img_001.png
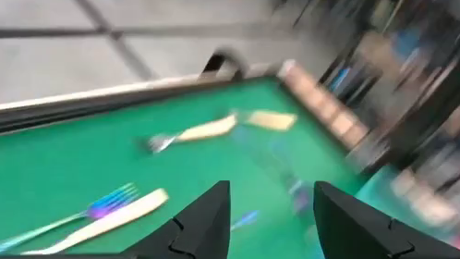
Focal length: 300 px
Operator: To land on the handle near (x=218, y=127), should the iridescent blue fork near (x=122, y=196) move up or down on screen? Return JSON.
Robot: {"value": "up"}
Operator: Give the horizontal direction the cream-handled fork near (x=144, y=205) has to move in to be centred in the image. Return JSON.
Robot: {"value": "right"}
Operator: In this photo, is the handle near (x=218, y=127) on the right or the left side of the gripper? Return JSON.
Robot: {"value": "left"}
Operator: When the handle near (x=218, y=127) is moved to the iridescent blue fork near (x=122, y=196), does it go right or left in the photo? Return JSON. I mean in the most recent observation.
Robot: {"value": "left"}
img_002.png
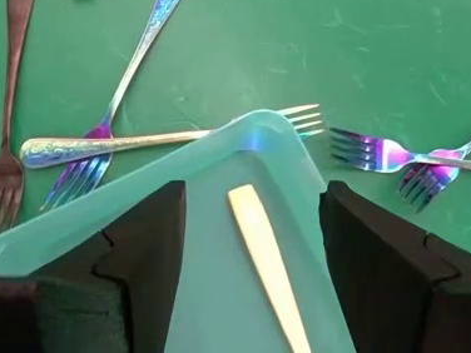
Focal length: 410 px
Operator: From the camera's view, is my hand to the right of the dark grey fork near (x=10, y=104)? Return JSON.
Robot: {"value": true}
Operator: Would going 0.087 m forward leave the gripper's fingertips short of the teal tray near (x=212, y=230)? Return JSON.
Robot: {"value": true}
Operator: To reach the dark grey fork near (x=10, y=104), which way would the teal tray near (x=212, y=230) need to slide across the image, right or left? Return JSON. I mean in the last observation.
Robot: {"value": "left"}
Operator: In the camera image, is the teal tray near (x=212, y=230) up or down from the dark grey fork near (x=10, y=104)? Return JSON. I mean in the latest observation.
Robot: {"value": "down"}
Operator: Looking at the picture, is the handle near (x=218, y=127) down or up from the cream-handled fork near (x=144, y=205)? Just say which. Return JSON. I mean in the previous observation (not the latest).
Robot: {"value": "up"}
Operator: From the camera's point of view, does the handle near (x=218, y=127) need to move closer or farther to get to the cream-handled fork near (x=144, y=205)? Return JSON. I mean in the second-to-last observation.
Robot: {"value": "closer"}
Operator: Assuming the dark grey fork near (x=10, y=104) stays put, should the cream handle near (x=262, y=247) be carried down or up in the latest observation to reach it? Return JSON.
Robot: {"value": "up"}
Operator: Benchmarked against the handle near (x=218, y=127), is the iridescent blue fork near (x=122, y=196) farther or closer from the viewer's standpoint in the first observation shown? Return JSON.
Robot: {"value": "closer"}
